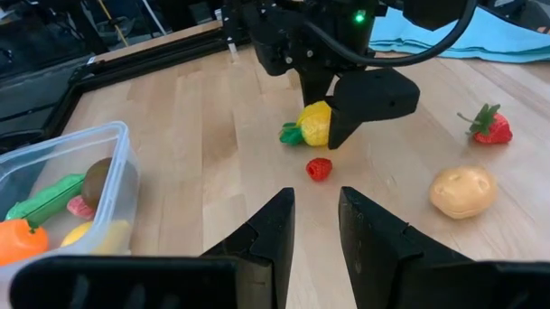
Operator: Operator check: the green pod left or right of TCP?
Robot: left
Operator: Looking at this frame, should the TCP go left to align with the brown fruit near (95,179)? True or false?
Robot: true
Operator: Compared with the jaws, is the strawberry near (490,132) on the left or the right?
Robot: right
Operator: Which direction and how far sideways to align the fingertips with the potato near (464,185)? In cm, please.
Robot: right 12.8
